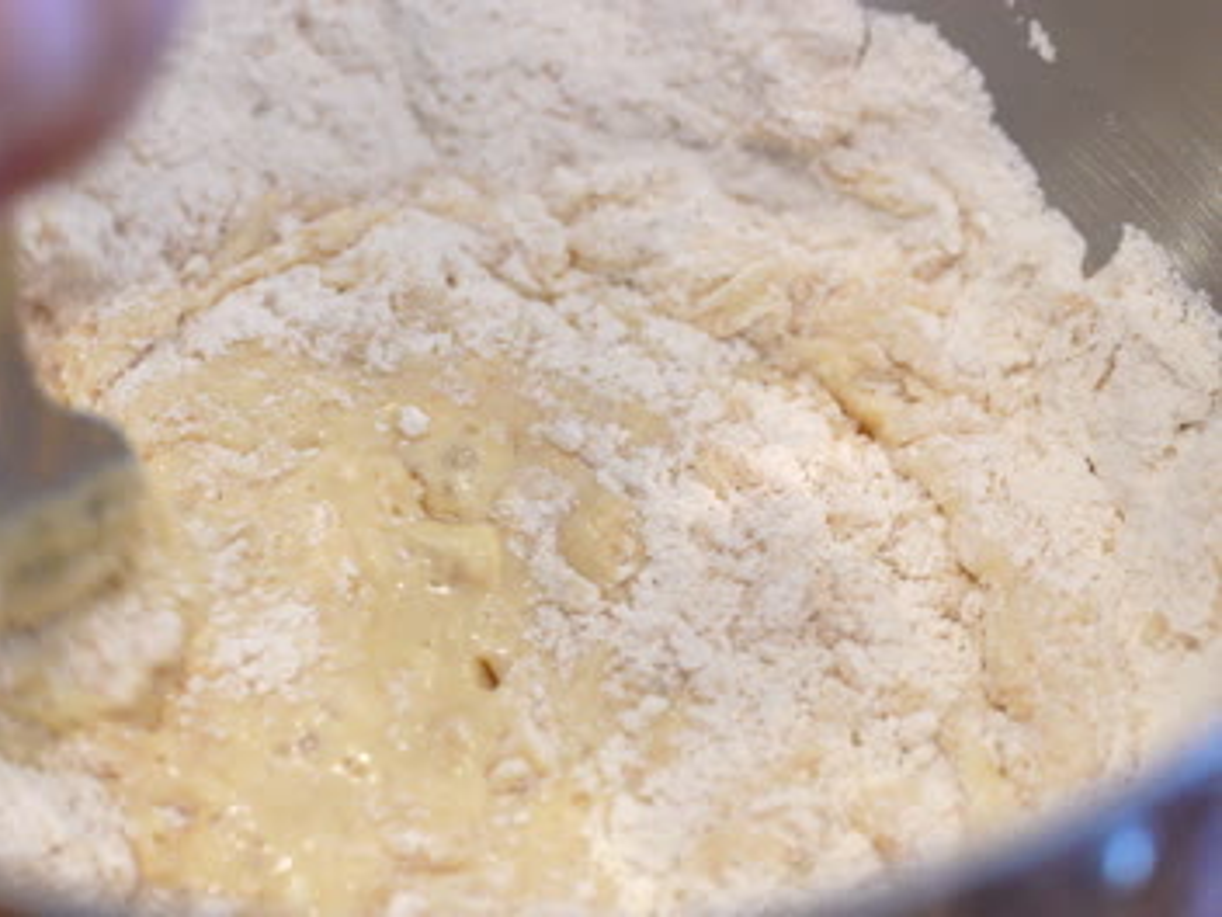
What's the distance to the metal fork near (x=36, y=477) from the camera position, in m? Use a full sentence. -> The metal fork near (x=36, y=477) sits 0.393 metres from the camera.
